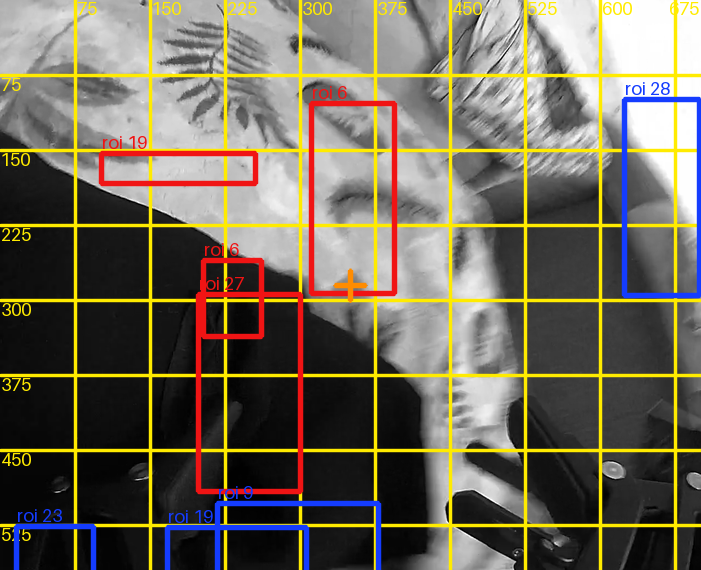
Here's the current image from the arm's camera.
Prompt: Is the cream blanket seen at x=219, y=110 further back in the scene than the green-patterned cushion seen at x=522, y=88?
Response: No

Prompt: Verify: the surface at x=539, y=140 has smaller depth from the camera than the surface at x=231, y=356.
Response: No

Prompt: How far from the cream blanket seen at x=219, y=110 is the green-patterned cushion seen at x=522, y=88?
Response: Close to 49.8 cm.

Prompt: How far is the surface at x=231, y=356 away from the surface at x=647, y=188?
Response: About 86.6 cm.

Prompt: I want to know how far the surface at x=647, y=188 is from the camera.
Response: About 53.3 cm.

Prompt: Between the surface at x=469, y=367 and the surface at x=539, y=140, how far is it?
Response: About 46.6 cm, straight-line.

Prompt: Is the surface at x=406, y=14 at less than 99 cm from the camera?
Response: Yes

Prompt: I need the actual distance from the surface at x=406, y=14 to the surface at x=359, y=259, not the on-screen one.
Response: They're about 44.9 cm apart.

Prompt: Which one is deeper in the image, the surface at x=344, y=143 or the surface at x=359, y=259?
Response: That's the surface at x=344, y=143.

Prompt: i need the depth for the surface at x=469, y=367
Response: The surface at x=469, y=367 sits about 38.2 cm away.

